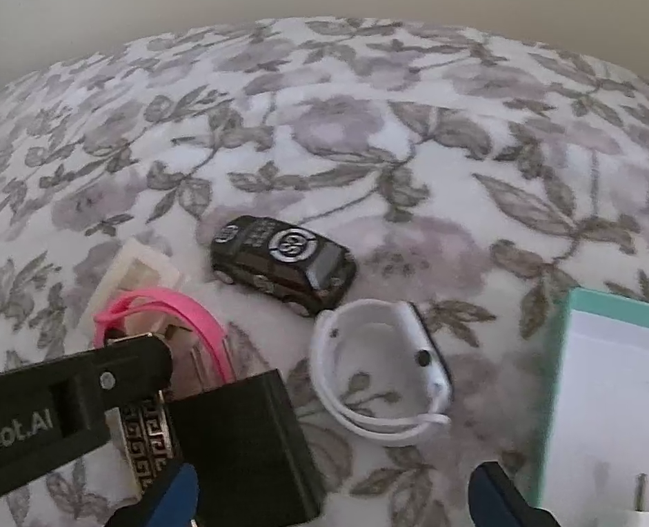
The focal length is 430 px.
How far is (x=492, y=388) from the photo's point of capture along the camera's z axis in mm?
155

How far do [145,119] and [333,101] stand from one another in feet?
0.536

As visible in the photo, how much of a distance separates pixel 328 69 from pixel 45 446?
12.75 inches

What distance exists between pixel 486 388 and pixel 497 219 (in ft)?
0.296

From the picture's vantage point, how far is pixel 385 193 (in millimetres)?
224

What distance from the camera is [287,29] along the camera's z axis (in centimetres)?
38.2

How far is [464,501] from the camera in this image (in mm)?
132

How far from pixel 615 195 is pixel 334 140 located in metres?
0.170

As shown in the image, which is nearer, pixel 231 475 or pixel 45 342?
pixel 231 475

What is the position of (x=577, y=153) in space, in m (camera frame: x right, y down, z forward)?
(0.145, -0.071, 0.212)

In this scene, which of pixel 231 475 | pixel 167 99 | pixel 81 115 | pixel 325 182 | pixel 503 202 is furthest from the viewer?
pixel 81 115

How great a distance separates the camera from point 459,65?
30.0 cm

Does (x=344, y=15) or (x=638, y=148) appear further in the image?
(x=344, y=15)

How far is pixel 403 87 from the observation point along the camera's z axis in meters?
0.286

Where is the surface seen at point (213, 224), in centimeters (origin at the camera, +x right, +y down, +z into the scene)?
(-6.1, -2.3, 23.1)

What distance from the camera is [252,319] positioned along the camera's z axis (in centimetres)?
19.1

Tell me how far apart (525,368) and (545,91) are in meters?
0.226

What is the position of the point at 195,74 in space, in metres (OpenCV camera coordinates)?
(-0.117, -0.181, 0.356)

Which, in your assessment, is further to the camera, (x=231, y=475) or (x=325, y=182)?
(x=325, y=182)

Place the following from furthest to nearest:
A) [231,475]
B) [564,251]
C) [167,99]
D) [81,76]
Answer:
[81,76] → [167,99] → [564,251] → [231,475]

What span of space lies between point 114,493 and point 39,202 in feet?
0.834

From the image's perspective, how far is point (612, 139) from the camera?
0.769 ft

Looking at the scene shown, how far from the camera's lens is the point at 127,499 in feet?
0.485
